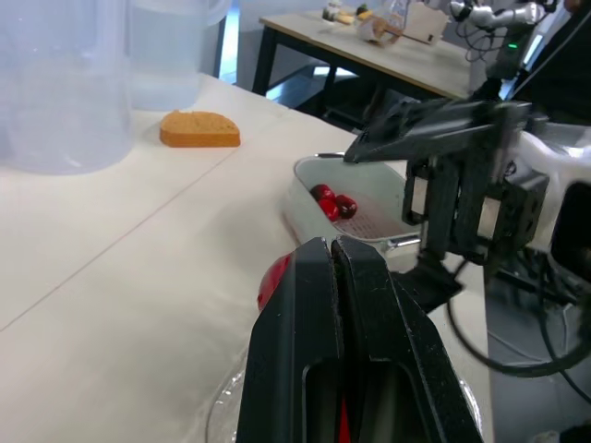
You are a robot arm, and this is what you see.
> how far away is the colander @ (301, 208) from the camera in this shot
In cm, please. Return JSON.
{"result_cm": 39.5}
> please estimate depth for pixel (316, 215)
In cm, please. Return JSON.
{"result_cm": 37.3}
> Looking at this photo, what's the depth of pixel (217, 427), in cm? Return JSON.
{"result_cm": 25.0}
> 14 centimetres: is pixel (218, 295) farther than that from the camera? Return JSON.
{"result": true}
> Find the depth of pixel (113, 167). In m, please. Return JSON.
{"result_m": 0.455}
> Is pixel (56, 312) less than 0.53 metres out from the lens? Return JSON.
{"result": true}
